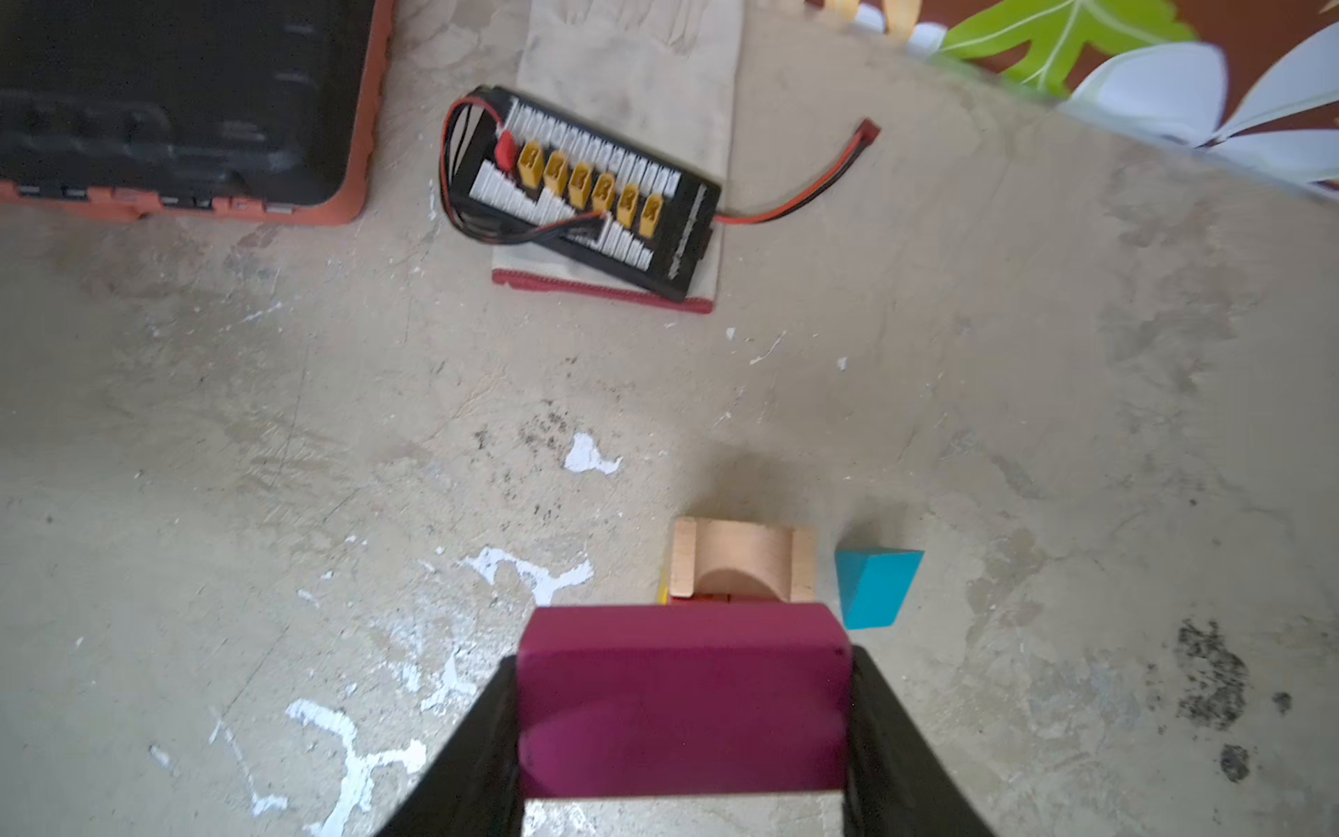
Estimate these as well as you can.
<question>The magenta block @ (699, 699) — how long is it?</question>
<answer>5.7 centimetres.</answer>
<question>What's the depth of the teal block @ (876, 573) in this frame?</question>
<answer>23.8 centimetres.</answer>
